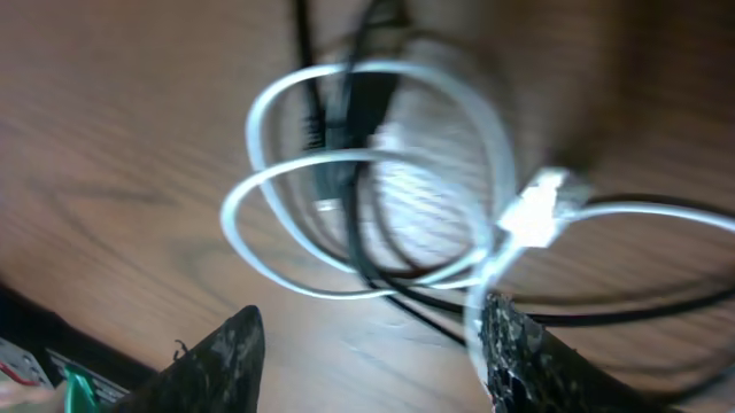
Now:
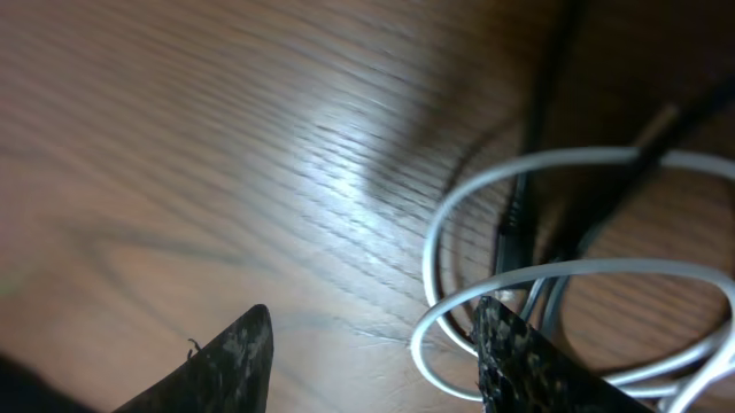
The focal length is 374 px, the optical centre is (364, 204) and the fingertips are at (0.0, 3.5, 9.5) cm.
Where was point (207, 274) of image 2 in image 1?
[135, 213]
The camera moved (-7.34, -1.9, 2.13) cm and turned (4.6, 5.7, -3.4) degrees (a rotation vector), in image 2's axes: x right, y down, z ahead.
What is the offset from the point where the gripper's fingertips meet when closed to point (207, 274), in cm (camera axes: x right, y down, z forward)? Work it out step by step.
Match in image 1: (135, 213)
Lens distortion: small
Corrected for the turn = (135, 213) rotated by (-4.6, -5.7, 3.4) degrees = (78, 229)
Parallax in x = 78 - 207 = -129 px
Pixels from centre = 78 - 364 = -286 px
Depth = (focal length × move right - pixels from centre × move ahead) / parallax = (374 × (-7.34) - (-286) × 2.13) / (-129) = (-2745.16 - (-609.18)) / (-129) = -2135.98 / (-129) = 16.6 cm
Right of the camera = (x - centre x) × depth / focal length = (207 - 364) × 16.6 / 374 = -7.0 cm
Down from the camera = (y - centre y) × depth / focal length = (274 - 204) × 16.6 / 374 = 3.1 cm
From the fingertips = (right, down, depth) - fingertips = (-7.0, 3.1, 16.6) - (0.0, 3.5, 9.5) = (-7.0, -0.4, 7.1) cm
Is that point where the fingertips would close? no
